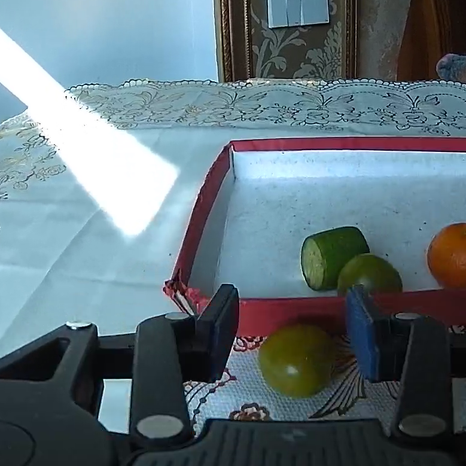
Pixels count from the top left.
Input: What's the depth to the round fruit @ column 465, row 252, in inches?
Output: About 9.2 inches.
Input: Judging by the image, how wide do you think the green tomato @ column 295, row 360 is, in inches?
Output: About 1.3 inches.
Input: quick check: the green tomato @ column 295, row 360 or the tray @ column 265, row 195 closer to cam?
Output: The green tomato.
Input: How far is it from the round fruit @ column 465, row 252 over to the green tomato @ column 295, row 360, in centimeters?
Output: About 11.5 centimeters.
